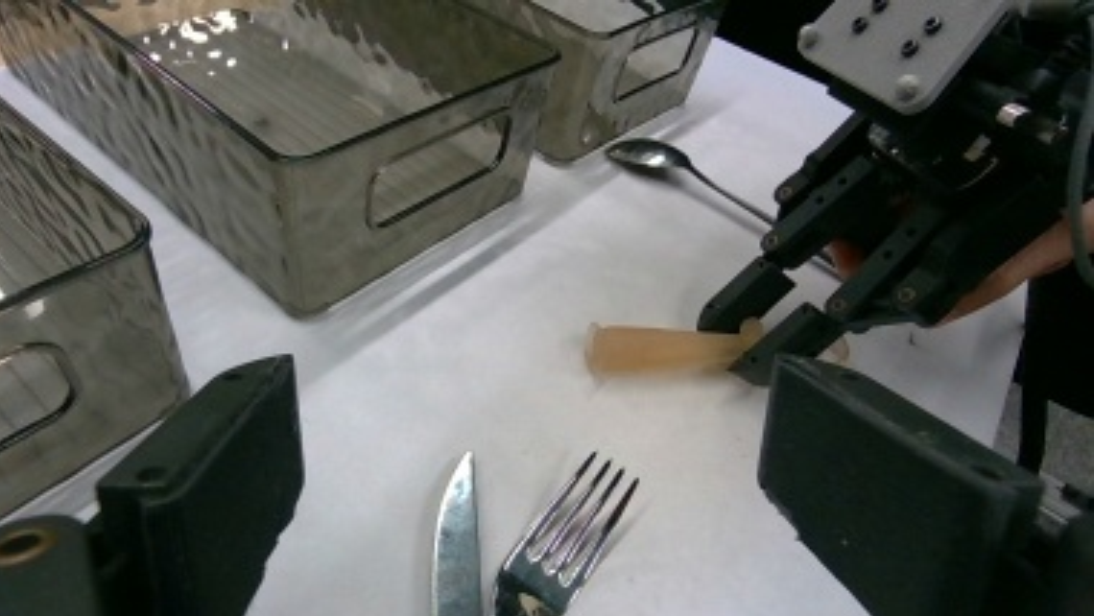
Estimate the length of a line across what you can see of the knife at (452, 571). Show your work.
Physical span: about 1.4 cm
Edges: (433, 571), (479, 571)
Span in pixels = 479 - 433 = 46 px
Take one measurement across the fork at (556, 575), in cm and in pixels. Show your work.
Physical span: about 2.3 cm
Edges: (517, 548), (578, 591)
Span in pixels = sqrt((578 - 517)^2 + (591 - 548)^2) = 75 px
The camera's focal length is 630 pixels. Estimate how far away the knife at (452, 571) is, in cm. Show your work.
Depth = focal length * physical span / span in pixels = 630 * 1.4 / 46 = 19.2 cm
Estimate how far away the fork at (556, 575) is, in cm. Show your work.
Depth = focal length * physical span / span in pixels = 630 * 2.3 / 75 = 19.3 cm
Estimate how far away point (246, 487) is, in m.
0.077
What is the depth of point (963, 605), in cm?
6.5
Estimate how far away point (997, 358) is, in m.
0.310
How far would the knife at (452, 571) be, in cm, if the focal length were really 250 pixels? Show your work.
Depth = focal length * physical span / span in pixels = 250 * 1.4 / 46 = 7.6 cm
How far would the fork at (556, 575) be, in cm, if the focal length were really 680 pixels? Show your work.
Depth = focal length * physical span / span in pixels = 680 * 2.3 / 75 = 20.9 cm
